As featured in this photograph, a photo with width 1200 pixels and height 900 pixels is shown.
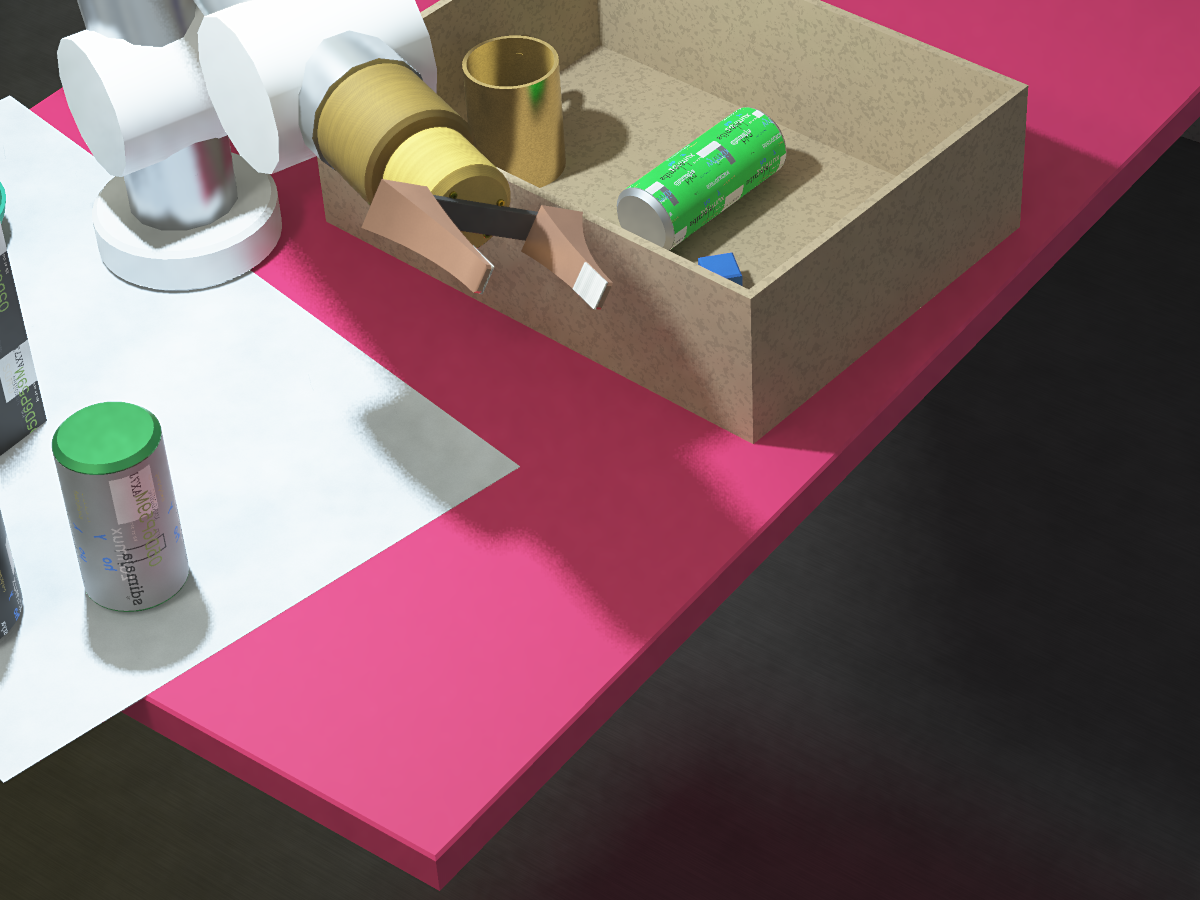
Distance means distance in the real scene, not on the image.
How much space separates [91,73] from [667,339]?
43.1 cm

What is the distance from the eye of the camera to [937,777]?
2.480 metres

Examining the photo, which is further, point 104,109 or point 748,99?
point 748,99

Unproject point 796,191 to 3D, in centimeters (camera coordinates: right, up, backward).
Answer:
(14.3, 18.8, -203.3)

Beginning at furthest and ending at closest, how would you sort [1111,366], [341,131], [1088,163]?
1. [1111,366]
2. [1088,163]
3. [341,131]

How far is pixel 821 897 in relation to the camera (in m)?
2.384

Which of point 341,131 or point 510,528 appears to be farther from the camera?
point 510,528

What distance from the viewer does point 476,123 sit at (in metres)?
2.025

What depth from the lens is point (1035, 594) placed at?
264.8cm

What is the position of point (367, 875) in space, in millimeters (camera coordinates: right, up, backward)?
(-201, -369, -2427)

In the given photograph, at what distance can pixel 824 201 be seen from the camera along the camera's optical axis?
2.022 m

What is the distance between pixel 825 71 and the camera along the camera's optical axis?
2033 mm

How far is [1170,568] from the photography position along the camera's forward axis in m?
2.665

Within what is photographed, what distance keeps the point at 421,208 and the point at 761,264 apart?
0.494 m

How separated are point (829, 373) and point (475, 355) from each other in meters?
0.243

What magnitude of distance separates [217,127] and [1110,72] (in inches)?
27.01

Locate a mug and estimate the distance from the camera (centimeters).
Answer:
[517,106], 200.1 centimeters

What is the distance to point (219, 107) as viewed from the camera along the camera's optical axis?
1725 millimetres
